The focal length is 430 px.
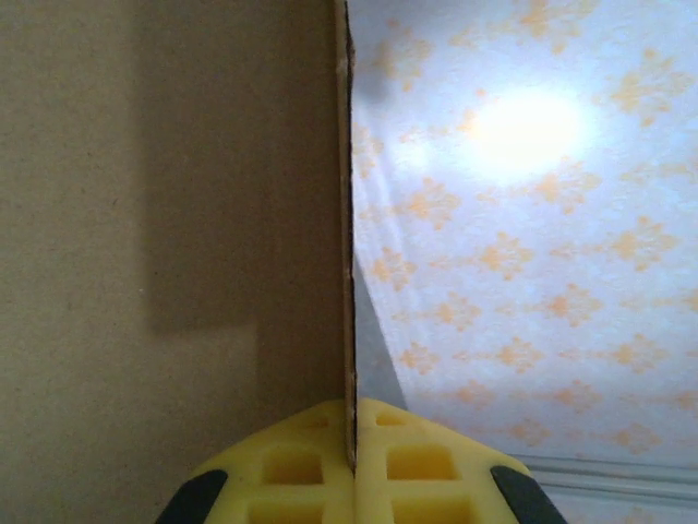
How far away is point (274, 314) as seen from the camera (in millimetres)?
110

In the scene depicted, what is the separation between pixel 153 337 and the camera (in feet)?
0.357

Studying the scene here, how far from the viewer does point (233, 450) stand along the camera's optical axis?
0.070 metres

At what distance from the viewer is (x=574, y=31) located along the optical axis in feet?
1.065

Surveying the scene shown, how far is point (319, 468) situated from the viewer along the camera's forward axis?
7.0cm

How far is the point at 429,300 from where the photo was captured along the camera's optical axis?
0.504m

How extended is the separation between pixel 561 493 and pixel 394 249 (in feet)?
1.343

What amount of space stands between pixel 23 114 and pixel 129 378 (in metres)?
0.068

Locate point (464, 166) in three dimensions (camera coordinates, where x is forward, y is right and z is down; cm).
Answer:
(40.5, 10.5, -8.7)

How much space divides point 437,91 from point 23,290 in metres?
0.350

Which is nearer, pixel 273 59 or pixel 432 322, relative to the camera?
pixel 273 59

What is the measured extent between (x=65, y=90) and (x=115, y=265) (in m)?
0.042

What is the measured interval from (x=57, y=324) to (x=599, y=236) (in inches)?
17.09

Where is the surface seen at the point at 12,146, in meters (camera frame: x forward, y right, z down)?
(0.098, -0.079, -0.026)

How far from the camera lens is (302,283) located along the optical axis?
110mm

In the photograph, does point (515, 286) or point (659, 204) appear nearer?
point (659, 204)

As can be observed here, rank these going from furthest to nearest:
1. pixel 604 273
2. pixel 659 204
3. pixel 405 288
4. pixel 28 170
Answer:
pixel 405 288 → pixel 604 273 → pixel 659 204 → pixel 28 170

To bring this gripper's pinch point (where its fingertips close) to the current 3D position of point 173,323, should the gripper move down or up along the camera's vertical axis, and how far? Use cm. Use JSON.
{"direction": "up", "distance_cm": 1.9}

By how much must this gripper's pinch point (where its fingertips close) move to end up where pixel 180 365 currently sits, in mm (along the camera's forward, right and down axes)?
(17, -45, -7)

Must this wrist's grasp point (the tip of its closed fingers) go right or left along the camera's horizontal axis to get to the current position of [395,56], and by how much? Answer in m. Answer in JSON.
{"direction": "right", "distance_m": 0.036}

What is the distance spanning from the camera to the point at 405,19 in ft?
1.151

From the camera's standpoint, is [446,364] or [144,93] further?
[446,364]

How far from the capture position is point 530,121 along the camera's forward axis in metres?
0.369

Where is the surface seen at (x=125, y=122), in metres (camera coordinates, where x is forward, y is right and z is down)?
(0.099, -0.053, -0.032)

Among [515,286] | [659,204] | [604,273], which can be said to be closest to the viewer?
[659,204]

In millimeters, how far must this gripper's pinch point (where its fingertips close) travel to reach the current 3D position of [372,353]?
421

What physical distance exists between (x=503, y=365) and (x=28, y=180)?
0.525 metres
